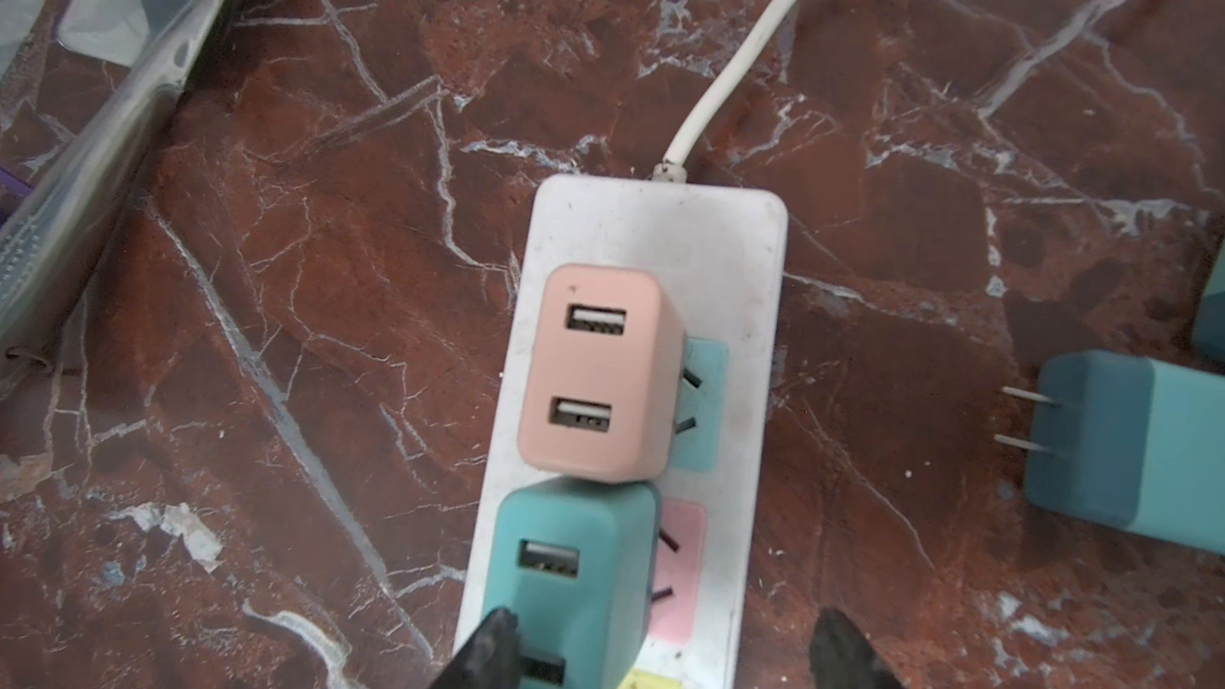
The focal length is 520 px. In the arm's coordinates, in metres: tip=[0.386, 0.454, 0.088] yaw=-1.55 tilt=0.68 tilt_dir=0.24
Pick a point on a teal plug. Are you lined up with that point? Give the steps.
Teal plug: pixel (573, 592)
Going straight down, the gripper lands at: (692, 577)
Error right in the image ≈ -0.017 m
Error up in the image ≈ 0.006 m, ignoring height (the point only appears below the landing spot because of the viewpoint)
Image right, in the arm's axes = (cos(yaw), sin(yaw)) = (cos(-1.55), sin(-1.55)) = (0.021, -1.000)
Image up, in the arm's axes = (-sin(yaw), cos(yaw)) = (1.000, 0.021)
Move = error right * image right + error up * image up = -0.017 * (0.021, -1.000) + 0.006 * (1.000, 0.021) = (0.006, 0.017) m
Goal = tip + move = (0.386, 0.454) + (0.006, 0.017) = (0.392, 0.471) m
Length of the move = sqrt(0.006^2 + 0.017^2) = 0.018 m
Lined up (within 0.02 m)? 0.018 < 0.02, so yes
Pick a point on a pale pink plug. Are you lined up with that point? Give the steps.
Pale pink plug: pixel (592, 370)
Going straight down, the gripper lands at: (692, 577)
Error right in the image ≈ -0.014 m
Error up in the image ≈ 0.045 m
Image right, in the arm's axes = (cos(yaw), sin(yaw)) = (cos(-1.55), sin(-1.55)) = (0.021, -1.000)
Image up, in the arm's axes = (-sin(yaw), cos(yaw)) = (1.000, 0.021)
Move = error right * image right + error up * image up = -0.014 * (0.021, -1.000) + 0.045 * (1.000, 0.021) = (0.045, 0.015) m
Goal = tip + move = (0.386, 0.454) + (0.045, 0.015) = (0.431, 0.469) m
Length of the move = sqrt(0.045^2 + 0.015^2) = 0.047 m
Lined up (within 0.02 m)? 0.047 >= 0.02, so no
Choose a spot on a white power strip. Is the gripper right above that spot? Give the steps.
White power strip: pixel (738, 256)
Going straight down, the gripper lands at: (692, 577)
Error right in the image ≈ 0.014 m
Error up in the image ≈ 0.083 m
Image right, in the arm's axes = (cos(yaw), sin(yaw)) = (cos(-1.55), sin(-1.55)) = (0.021, -1.000)
Image up, in the arm's axes = (-sin(yaw), cos(yaw)) = (1.000, 0.021)
Move = error right * image right + error up * image up = 0.014 * (0.021, -1.000) + 0.083 * (1.000, 0.021) = (0.083, -0.012) m
Goal = tip + move = (0.386, 0.454) + (0.083, -0.012) = (0.469, 0.442) m
Length of the move = sqrt(0.083^2 + (-0.012)^2) = 0.084 m
Lined up (within 0.02 m)? 0.084 >= 0.02, so no
